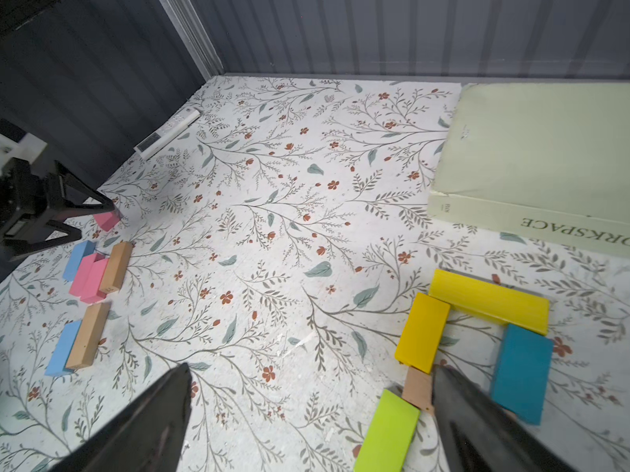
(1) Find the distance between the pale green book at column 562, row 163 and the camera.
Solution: 25.3 cm.
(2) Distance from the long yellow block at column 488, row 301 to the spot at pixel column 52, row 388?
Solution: 50.9 cm.
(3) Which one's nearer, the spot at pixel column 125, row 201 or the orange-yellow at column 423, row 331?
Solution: The orange-yellow at column 423, row 331.
